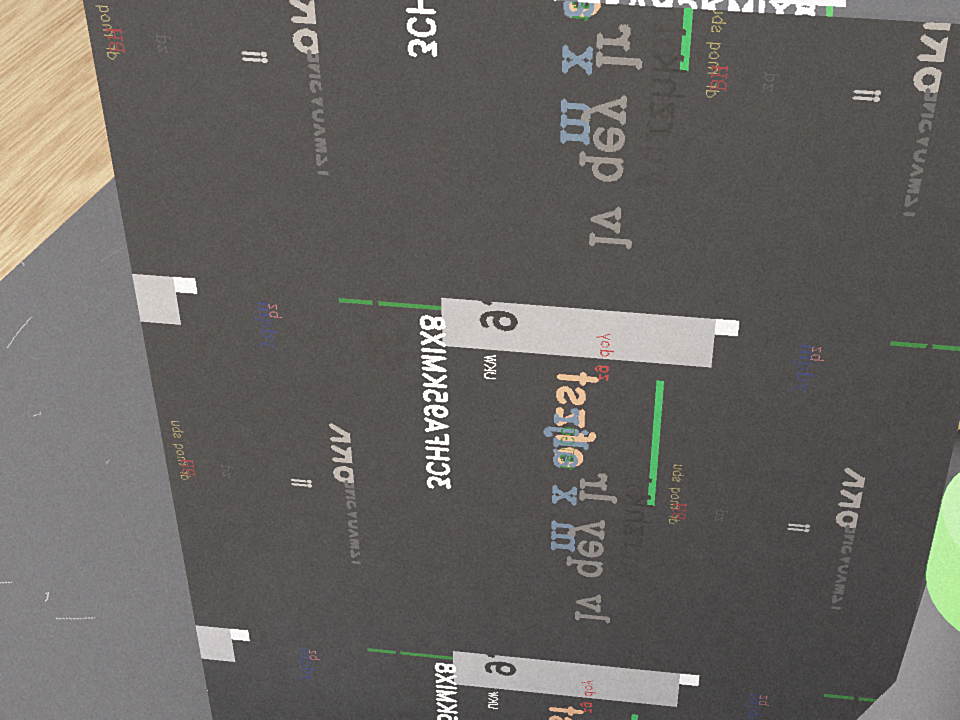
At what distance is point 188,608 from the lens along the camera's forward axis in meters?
0.581

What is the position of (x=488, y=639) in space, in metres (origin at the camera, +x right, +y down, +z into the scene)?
(0.002, 0.078, 0.486)

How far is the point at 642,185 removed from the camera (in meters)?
0.379

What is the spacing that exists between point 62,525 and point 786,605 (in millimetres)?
271

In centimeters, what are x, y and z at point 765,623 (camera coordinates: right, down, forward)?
(7.6, 7.0, 46.6)

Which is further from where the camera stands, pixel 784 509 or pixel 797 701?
pixel 797 701

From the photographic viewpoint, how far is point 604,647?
1.581 feet

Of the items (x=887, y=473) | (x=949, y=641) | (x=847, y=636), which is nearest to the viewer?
(x=949, y=641)

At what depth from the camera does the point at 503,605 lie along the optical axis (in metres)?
0.476

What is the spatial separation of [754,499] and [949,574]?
0.145 m

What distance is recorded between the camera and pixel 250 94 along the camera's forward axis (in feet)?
1.238

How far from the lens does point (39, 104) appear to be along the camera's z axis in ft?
8.374

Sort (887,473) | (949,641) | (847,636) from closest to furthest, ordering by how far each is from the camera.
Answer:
(949,641), (887,473), (847,636)

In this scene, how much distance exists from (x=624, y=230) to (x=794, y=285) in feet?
0.132

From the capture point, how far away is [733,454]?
428 mm

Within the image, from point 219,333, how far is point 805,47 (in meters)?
0.158

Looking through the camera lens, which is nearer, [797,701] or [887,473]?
[887,473]

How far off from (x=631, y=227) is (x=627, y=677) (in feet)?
0.512

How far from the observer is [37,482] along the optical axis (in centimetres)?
62.7

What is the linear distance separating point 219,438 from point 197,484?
0.019 m

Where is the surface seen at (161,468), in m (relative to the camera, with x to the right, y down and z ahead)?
(-0.115, 0.039, 0.631)

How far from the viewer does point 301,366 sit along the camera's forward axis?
16.85 inches

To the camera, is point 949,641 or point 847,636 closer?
point 949,641
